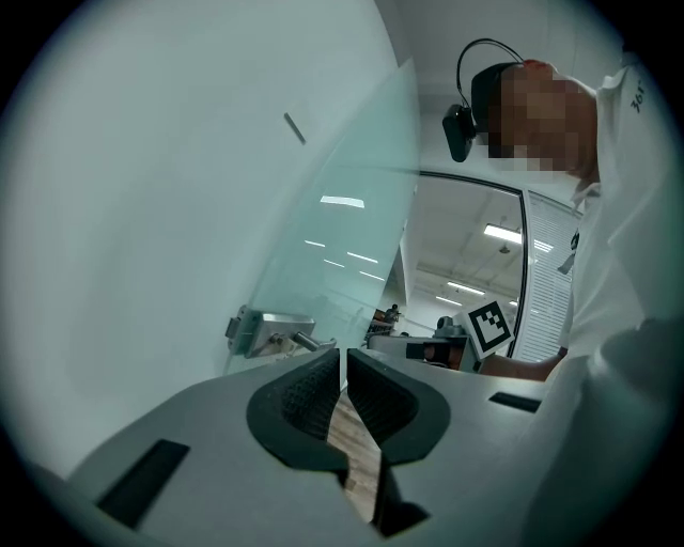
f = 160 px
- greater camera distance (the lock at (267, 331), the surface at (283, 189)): The surface at (283, 189).
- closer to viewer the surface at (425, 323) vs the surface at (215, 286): The surface at (215, 286).
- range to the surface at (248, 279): 12 inches.
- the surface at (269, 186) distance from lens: 11 inches.
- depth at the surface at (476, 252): 144 inches.
